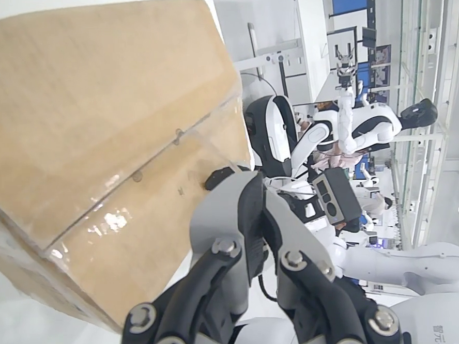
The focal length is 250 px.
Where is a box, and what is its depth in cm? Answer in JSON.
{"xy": [75, 133], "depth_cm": 16.4}
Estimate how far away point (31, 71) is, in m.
0.140
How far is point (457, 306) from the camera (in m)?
0.427
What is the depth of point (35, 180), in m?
0.143
